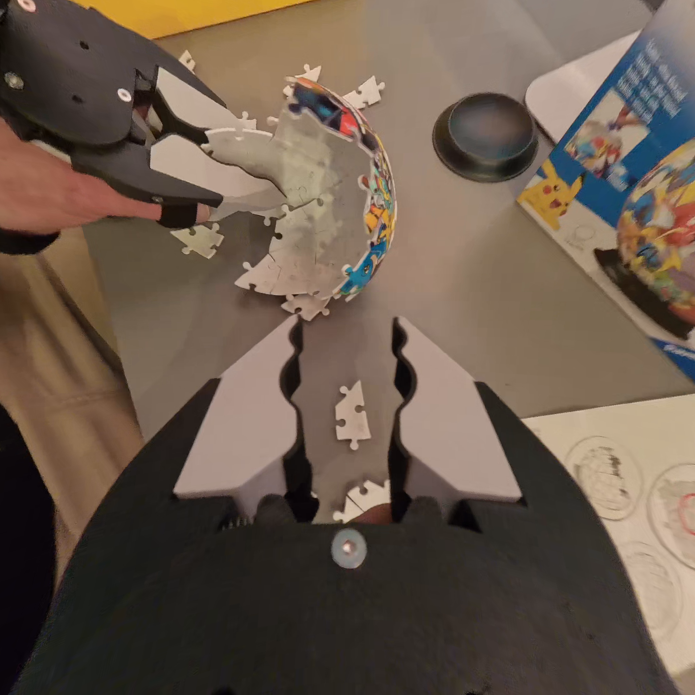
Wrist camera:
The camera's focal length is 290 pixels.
pixel column 572, row 256 distance from lens ... 22.9 cm
depth of pixel column 596, row 70 ... 26.9 cm
camera-to-pixel column 377, row 515 distance ... 19.0 cm
